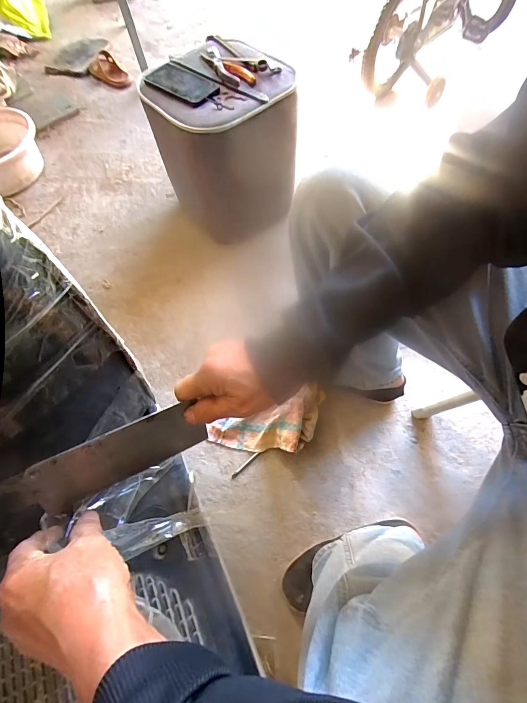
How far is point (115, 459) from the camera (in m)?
0.291
